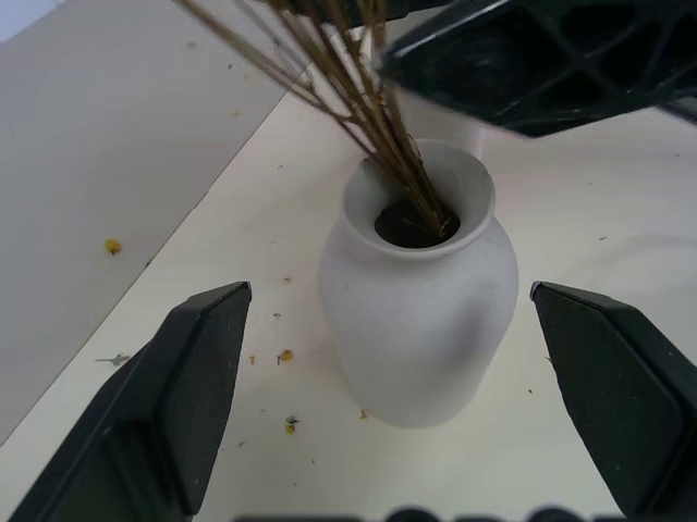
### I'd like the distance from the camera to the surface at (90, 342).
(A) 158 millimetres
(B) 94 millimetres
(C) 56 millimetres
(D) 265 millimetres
(D) 265 millimetres

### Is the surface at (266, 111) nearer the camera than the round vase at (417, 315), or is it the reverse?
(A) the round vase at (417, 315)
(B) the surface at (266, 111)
(A) the round vase at (417, 315)

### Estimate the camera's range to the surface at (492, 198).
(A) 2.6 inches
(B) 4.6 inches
(B) 4.6 inches

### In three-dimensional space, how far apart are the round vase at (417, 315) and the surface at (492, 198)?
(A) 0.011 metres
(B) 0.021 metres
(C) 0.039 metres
(C) 0.039 metres

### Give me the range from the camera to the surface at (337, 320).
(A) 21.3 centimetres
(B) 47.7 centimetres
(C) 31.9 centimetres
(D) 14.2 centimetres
(D) 14.2 centimetres

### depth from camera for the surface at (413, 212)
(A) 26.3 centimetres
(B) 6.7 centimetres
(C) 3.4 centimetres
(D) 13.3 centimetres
(D) 13.3 centimetres

